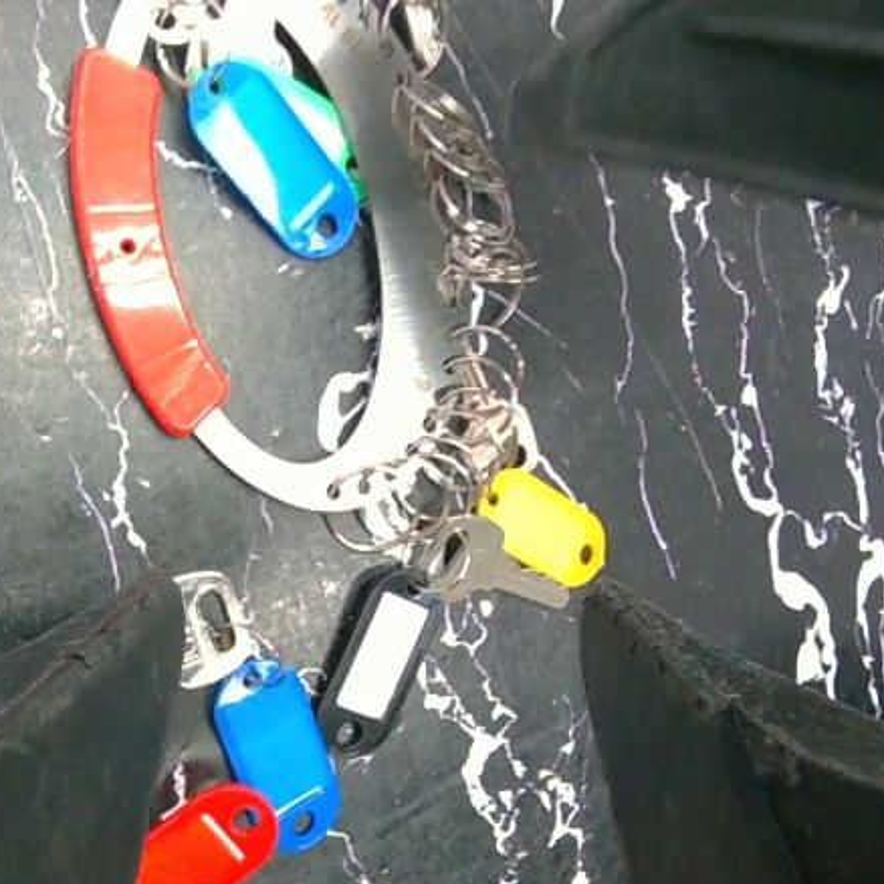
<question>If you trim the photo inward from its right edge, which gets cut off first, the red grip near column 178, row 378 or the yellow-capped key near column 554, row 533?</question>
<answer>the yellow-capped key</answer>
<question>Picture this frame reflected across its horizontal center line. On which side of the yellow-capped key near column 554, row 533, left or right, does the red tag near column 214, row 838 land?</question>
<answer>left</answer>
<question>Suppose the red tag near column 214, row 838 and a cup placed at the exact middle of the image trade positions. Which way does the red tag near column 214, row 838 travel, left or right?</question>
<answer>right</answer>
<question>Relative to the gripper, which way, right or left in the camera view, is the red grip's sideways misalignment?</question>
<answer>left</answer>
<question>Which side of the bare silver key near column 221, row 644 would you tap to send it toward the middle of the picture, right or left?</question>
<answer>left</answer>
